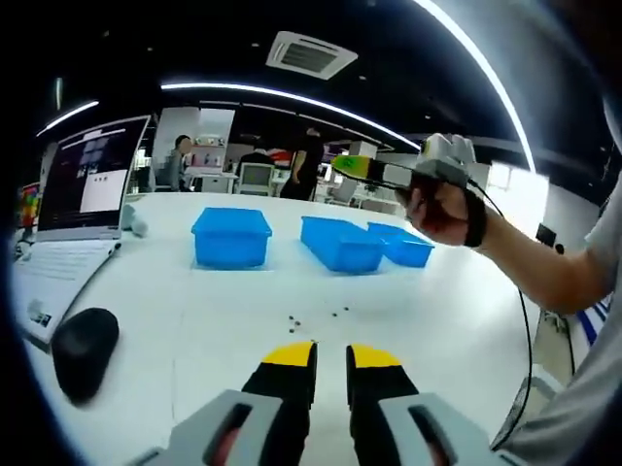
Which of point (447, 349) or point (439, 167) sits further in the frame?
point (439, 167)

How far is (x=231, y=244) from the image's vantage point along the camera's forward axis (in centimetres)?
27.1

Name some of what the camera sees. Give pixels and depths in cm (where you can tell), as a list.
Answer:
- black mouse [83,340]
- white table [233,311]: 19.4 cm
- open laptop [67,203]

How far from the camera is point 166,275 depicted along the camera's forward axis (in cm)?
21.2

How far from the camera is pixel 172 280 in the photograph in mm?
206

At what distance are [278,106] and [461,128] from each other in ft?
13.13

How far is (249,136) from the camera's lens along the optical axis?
422.1 centimetres

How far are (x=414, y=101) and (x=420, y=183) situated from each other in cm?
362.0

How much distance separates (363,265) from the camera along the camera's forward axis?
36.2 cm

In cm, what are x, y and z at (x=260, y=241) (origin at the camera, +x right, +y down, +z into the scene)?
(-9.5, -1.5, 29.0)

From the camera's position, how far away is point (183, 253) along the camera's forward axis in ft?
0.91

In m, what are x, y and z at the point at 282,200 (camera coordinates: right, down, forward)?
(-0.224, -0.265, 1.017)

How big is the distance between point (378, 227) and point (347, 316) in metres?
0.39

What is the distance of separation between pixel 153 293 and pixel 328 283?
0.24 m

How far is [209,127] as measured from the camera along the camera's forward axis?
111.35 inches

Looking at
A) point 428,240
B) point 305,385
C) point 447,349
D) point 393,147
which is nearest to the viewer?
point 305,385

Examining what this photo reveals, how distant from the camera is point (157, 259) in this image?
23.7 centimetres

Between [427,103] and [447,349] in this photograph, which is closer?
[447,349]
